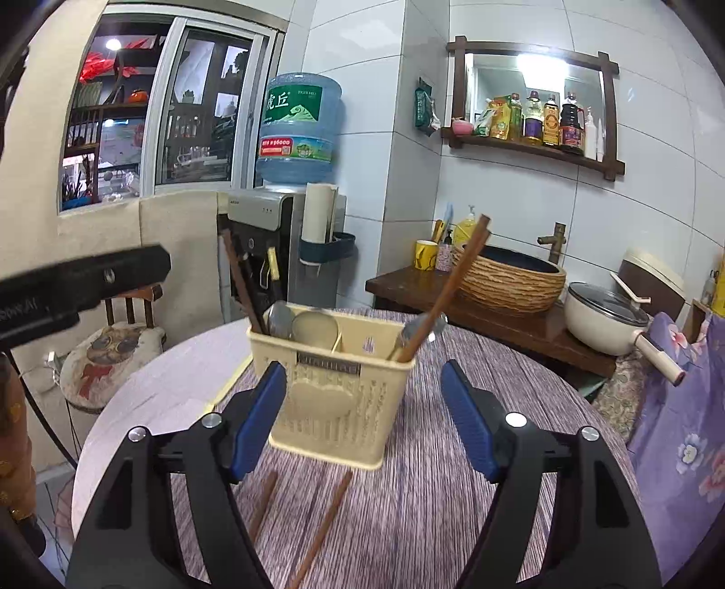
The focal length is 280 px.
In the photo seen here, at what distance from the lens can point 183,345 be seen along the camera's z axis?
1.359ft

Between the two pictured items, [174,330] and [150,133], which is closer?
[150,133]

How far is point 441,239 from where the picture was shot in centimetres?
110.3

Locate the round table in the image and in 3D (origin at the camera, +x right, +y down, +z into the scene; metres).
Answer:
[453, 476], at (0.101, 0.207, 0.252)

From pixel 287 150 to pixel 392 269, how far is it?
54.1 centimetres

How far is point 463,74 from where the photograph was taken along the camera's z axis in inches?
33.80

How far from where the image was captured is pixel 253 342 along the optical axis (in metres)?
0.22

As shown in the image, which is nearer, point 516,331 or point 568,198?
point 516,331

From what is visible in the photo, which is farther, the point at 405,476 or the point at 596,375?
the point at 596,375

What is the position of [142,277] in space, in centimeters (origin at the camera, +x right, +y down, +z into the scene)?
(-9.8, -0.7, 9.5)

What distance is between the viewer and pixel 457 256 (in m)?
0.78

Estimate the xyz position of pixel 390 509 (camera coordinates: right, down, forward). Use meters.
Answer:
(0.027, 0.214, 0.214)

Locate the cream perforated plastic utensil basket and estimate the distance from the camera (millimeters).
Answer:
[338, 385], 220 millimeters

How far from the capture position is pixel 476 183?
3.308 ft

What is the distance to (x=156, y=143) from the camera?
0.61 meters

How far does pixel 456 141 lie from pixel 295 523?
4.025 feet

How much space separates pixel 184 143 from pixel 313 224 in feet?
1.99

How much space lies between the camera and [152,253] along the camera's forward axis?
0.330 feet

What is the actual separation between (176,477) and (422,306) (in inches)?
27.39
